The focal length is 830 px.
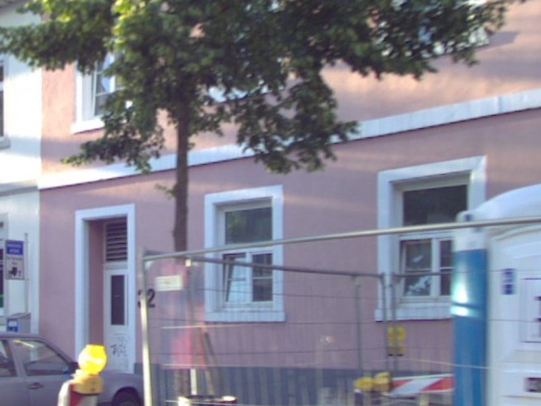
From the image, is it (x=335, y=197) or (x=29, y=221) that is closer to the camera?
(x=335, y=197)

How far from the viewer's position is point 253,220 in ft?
46.9

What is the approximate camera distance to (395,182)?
12694 mm

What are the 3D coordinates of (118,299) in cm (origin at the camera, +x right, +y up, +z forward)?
(-318, -193, 1729)

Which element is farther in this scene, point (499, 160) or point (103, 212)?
point (103, 212)

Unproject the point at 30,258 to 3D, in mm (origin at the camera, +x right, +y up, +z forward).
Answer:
(-4697, -1012, 15912)

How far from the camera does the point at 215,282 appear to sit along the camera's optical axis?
546 inches

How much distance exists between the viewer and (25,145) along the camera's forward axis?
53.9 ft

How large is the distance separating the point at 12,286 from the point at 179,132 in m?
9.08

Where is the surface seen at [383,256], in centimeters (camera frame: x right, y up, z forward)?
(155, -76, 1248)

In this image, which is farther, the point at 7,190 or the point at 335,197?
the point at 7,190

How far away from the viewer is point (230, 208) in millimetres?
14053

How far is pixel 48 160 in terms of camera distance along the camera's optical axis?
1600cm

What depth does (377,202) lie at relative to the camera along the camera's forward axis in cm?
1262

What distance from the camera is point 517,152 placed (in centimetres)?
1181

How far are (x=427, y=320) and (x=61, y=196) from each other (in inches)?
289

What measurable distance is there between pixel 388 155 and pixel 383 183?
0.39 metres

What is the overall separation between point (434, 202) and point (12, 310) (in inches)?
322

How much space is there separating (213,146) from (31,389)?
20.6 ft

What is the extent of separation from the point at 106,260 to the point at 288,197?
4371 millimetres

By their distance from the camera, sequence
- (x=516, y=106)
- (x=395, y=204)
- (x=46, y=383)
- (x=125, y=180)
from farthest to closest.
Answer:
1. (x=125, y=180)
2. (x=395, y=204)
3. (x=516, y=106)
4. (x=46, y=383)

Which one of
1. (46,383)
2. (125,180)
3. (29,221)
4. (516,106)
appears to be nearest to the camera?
(46,383)

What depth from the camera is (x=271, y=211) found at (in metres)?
13.8
